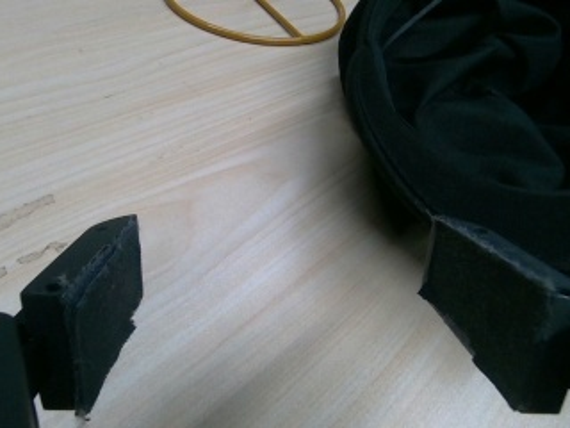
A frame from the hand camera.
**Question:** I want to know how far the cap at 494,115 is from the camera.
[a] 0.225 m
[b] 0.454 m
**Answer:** a

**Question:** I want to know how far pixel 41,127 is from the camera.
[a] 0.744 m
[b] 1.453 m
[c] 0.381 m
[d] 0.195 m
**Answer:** d

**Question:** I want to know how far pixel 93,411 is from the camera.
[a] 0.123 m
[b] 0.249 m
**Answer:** a

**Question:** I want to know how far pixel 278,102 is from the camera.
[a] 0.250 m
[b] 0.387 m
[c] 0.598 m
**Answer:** a

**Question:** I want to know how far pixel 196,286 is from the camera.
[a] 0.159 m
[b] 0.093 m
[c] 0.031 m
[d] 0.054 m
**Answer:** a

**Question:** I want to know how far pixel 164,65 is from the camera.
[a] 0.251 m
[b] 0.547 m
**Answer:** a

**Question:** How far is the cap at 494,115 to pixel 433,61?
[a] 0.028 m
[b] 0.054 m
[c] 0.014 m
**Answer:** b

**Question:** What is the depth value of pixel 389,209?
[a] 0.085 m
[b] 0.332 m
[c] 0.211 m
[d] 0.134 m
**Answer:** c

